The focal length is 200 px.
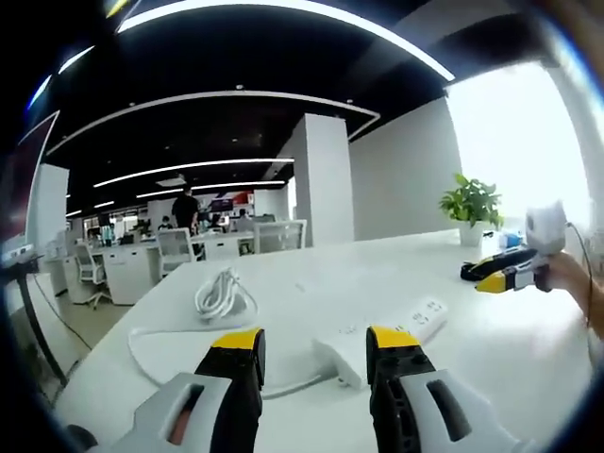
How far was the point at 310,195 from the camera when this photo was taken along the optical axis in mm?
3127

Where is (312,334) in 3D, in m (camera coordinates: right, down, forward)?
(0.003, 0.146, 0.274)

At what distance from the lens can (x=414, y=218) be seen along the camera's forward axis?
103.67 inches

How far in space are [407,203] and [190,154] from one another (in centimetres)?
459.6

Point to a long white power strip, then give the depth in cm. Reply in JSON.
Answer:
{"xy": [427, 319], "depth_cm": 22.5}

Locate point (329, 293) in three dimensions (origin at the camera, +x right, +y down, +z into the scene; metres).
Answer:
(0.042, 0.126, 0.436)

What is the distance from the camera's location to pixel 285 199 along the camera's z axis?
15.830ft

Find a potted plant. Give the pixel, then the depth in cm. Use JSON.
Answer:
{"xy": [471, 205], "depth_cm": 71.8}

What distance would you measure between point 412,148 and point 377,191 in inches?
40.57

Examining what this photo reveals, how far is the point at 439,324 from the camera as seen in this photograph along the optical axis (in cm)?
23.0

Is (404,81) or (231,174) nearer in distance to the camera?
(404,81)

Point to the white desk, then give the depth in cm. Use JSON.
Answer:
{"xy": [311, 278], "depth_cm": 54.0}

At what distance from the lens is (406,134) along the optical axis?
2506 mm

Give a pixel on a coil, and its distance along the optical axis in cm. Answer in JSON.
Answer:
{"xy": [223, 294], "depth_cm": 34.1}

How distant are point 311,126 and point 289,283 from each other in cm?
312.0

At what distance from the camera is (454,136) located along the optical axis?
1785mm

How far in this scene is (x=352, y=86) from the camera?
2174 mm

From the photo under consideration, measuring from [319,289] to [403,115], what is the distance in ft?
10.415

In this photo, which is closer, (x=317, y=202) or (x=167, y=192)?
(x=317, y=202)

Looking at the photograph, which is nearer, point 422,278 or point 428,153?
point 422,278

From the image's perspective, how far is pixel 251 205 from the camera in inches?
189.67
